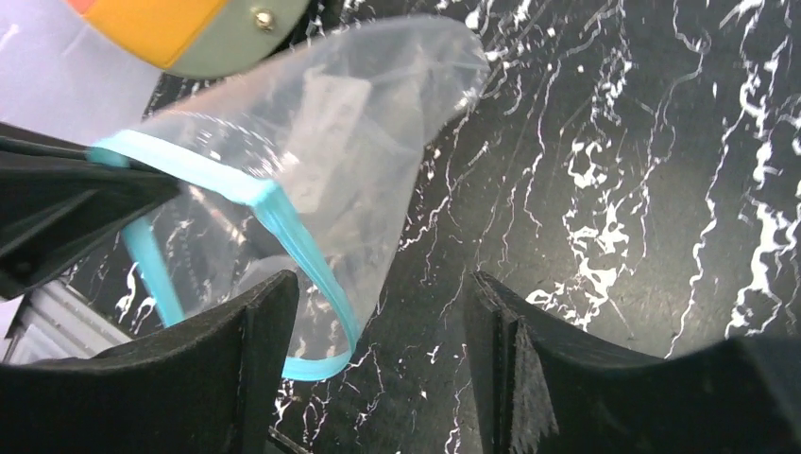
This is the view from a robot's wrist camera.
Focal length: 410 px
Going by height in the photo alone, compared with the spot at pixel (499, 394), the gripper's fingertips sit higher.
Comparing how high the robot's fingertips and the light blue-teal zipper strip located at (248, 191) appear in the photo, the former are lower.
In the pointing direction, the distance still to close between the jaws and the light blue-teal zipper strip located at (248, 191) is 29mm.
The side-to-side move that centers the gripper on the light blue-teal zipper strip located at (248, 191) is 49mm left.
